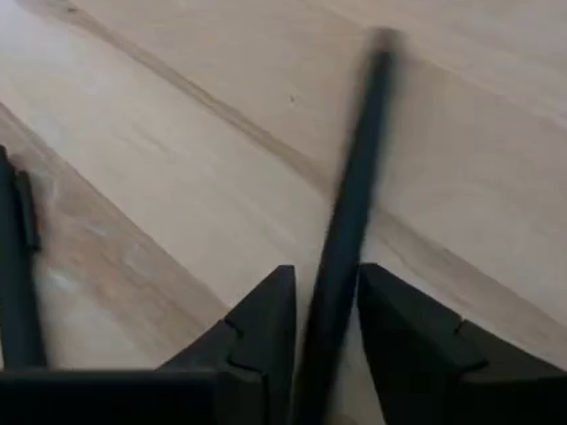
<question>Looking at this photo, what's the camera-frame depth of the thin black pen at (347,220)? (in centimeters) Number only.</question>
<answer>11.4</answer>
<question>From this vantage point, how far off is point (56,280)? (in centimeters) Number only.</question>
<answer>12.5</answer>
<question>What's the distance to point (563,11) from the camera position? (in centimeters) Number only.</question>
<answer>12.5</answer>
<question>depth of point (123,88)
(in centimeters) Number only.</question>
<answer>14.4</answer>
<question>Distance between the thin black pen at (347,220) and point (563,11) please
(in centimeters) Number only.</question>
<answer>9.0</answer>
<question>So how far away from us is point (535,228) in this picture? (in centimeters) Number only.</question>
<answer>10.7</answer>
